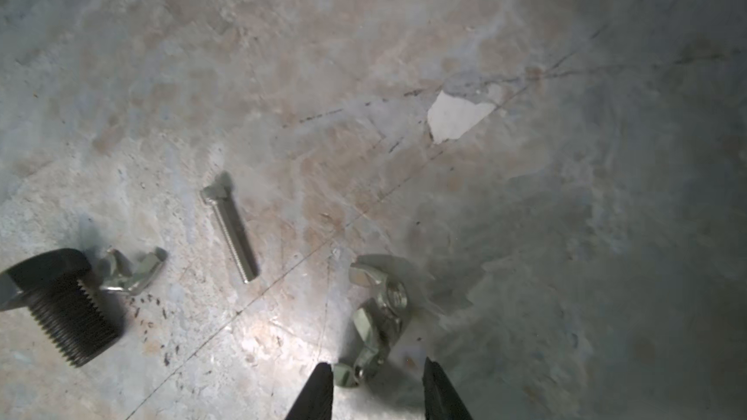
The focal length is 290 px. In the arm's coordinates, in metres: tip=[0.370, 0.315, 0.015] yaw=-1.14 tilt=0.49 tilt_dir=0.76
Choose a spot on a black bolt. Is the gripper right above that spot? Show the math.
Black bolt: pixel (41, 285)
Spot straight below the gripper: (374, 365)
Error right in the picture ≈ -0.122 m
Error up in the picture ≈ 0.025 m
Picture right, in the arm's axes = (cos(yaw), sin(yaw)) = (cos(-1.14), sin(-1.14)) = (0.418, -0.909)
Picture up, in the arm's axes = (-sin(yaw), cos(yaw)) = (0.909, 0.418)
Move = error right * picture right + error up * picture up = -0.122 * (0.418, -0.909) + 0.025 * (0.909, 0.418) = (-0.028, 0.121) m
Target = tip + move = (0.370, 0.315) + (-0.028, 0.121) = (0.342, 0.436) m
Distance to move = sqrt((-0.028)^2 + 0.121^2) = 0.124 m
Lined up (within 0.02 m)? 0.124 >= 0.02, so no
